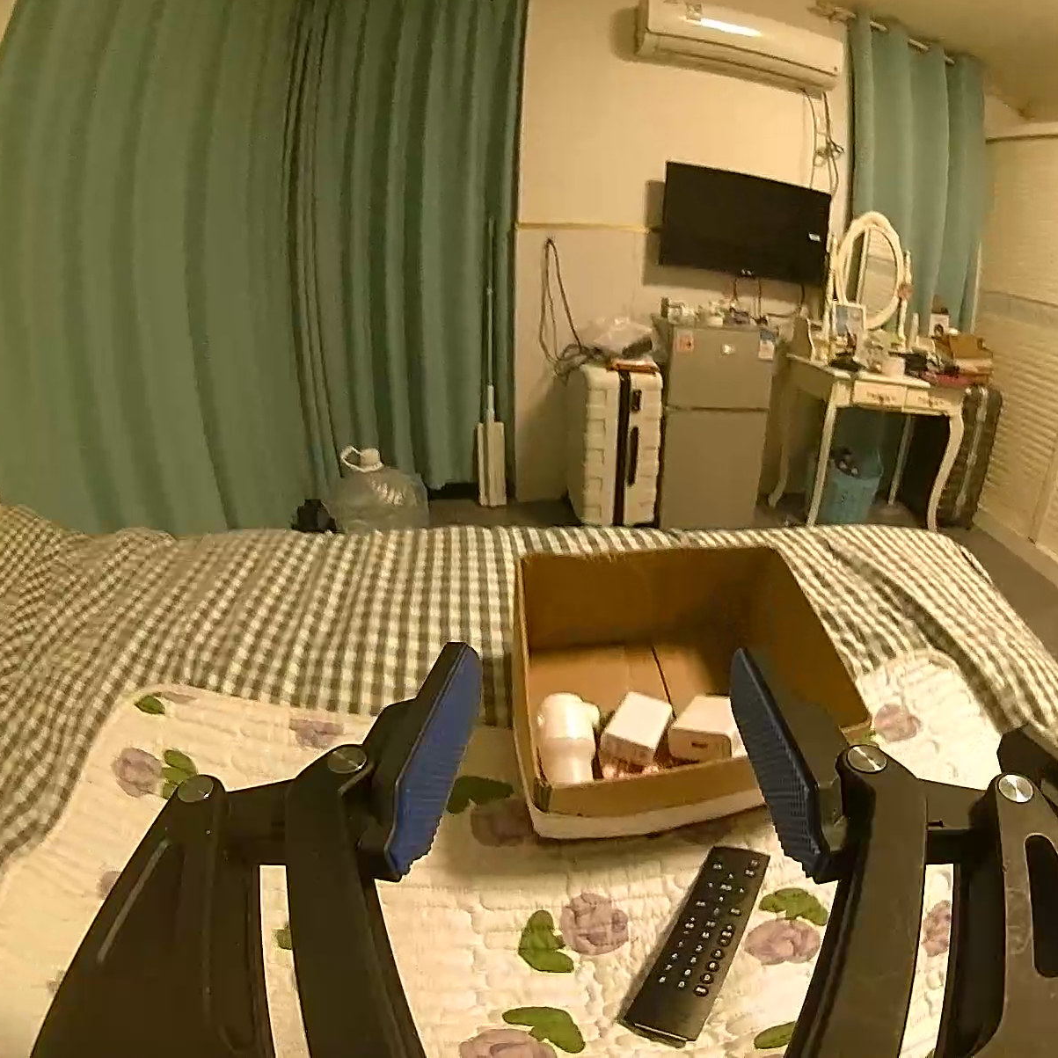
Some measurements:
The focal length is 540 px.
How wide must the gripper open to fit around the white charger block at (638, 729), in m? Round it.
0.04 m
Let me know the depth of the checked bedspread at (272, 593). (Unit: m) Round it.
0.45 m
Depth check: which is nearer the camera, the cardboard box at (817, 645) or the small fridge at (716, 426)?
The cardboard box
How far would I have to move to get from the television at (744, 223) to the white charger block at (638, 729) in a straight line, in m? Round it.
2.04 m
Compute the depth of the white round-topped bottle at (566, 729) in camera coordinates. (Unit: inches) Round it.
13 in
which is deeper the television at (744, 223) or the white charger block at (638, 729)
The television
